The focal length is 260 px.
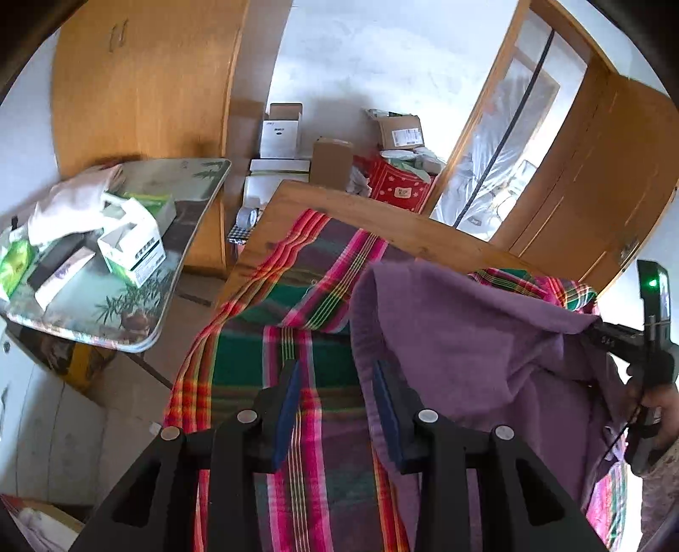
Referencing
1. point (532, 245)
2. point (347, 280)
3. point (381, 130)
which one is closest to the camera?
point (347, 280)

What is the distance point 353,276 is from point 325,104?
3.641 ft

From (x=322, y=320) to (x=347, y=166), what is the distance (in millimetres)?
954

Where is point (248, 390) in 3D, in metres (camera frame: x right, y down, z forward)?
(-0.061, 0.064, 0.166)

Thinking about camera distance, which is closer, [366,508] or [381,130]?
[366,508]

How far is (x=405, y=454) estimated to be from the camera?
2.42 inches

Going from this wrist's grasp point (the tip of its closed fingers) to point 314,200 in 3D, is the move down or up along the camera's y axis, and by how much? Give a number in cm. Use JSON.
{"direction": "up", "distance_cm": 17.5}

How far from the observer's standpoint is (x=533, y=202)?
1.35 metres

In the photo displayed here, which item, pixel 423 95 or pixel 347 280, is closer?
pixel 347 280

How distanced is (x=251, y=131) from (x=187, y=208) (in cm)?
61.9

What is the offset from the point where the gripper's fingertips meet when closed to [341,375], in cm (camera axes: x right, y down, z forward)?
(0.4, 2.5, 6.6)

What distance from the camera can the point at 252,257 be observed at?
0.26m

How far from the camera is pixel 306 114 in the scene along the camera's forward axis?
38.79 inches

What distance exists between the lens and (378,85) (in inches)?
34.12

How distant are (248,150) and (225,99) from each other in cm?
39.7

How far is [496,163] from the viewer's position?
4.424 feet

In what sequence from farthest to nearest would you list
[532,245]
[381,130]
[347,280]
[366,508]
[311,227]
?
[532,245] > [381,130] > [311,227] > [347,280] > [366,508]

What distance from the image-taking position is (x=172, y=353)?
76.1 centimetres

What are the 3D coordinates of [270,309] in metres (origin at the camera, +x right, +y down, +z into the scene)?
(-0.048, 0.008, 0.187)

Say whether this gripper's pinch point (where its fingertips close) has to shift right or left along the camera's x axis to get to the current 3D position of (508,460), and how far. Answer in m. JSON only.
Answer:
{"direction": "right", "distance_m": 0.048}

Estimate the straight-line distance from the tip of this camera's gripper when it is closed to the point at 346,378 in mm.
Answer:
72

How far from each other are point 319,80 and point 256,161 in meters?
0.48

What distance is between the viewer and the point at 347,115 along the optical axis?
0.99 metres

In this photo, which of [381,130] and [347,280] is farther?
[381,130]

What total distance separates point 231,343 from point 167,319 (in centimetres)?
85.8

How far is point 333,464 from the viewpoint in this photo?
0.504ft

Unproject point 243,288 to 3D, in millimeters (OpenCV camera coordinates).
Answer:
(-82, -9, 220)
